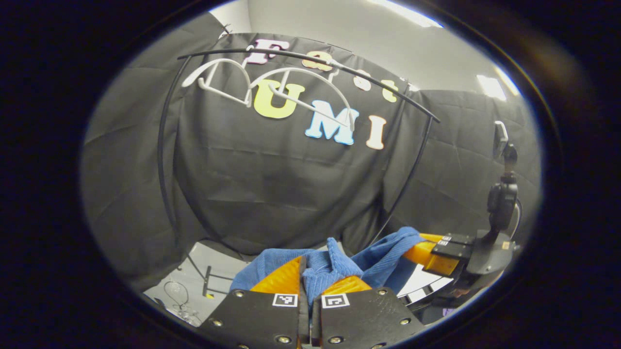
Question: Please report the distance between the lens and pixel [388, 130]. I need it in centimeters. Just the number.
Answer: 103.6

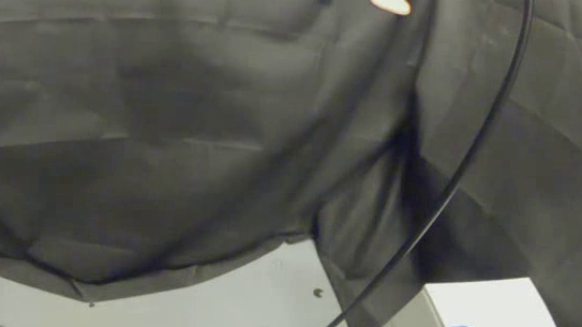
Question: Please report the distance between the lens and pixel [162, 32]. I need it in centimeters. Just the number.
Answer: 68.4

